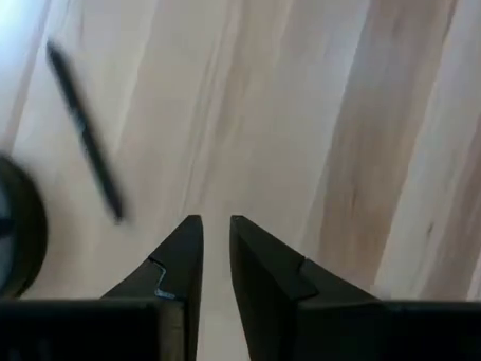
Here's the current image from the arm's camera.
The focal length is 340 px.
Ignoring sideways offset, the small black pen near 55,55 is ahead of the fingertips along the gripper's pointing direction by 17.3cm.
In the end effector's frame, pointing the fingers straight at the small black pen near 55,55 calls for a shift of 11.2cm left and 5.1cm up.
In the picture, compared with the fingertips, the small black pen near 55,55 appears higher.
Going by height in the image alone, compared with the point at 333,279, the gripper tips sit higher.
